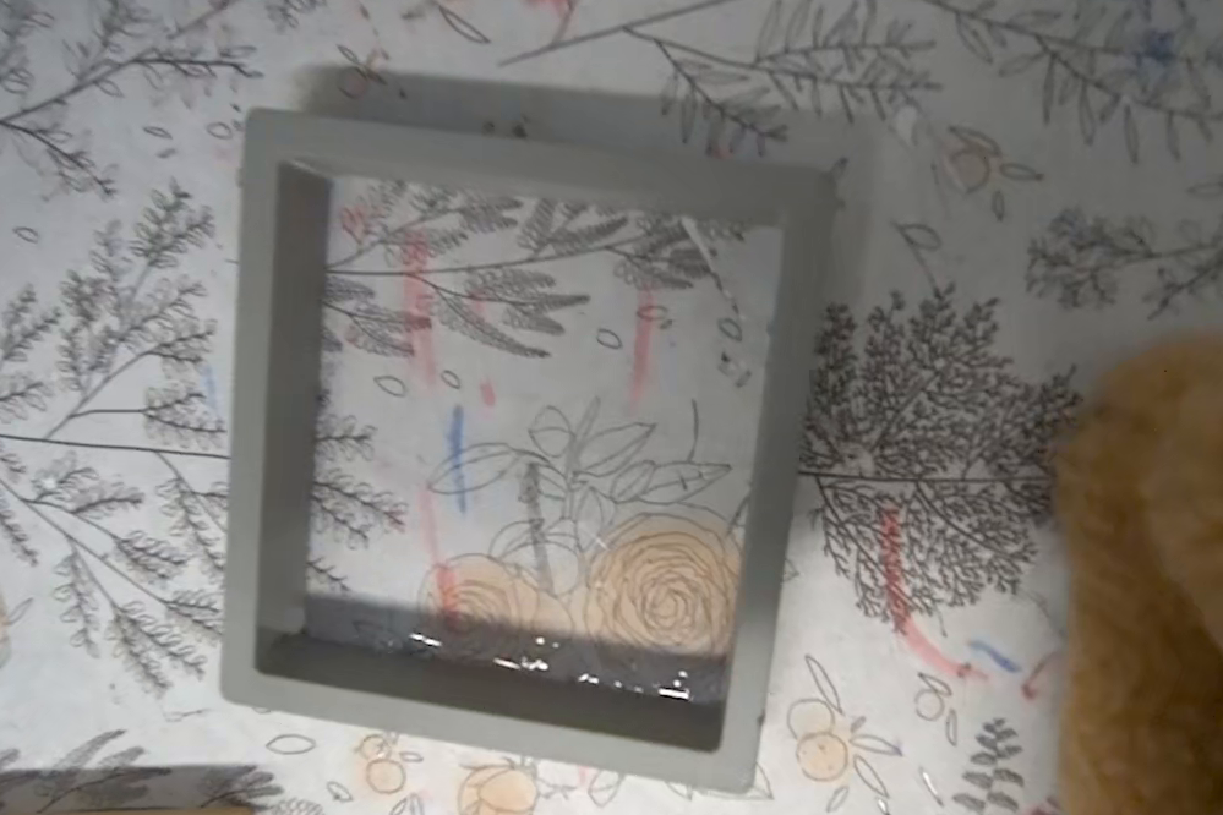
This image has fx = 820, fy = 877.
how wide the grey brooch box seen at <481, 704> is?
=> About 11.2 cm
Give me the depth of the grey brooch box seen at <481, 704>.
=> About 16.8 cm
